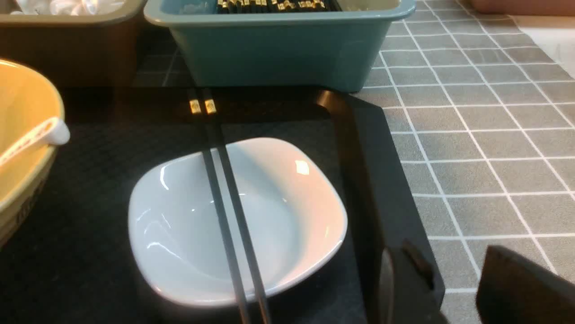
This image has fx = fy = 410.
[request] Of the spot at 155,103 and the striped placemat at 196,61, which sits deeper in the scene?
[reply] No striped placemat in view, so I can't say.
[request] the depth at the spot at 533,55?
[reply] 48.4 cm
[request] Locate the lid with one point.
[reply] I can't see the lid here.
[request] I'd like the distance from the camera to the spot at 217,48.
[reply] 35.8 cm
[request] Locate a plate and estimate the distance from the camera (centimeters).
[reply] 287,211, 28.0 cm
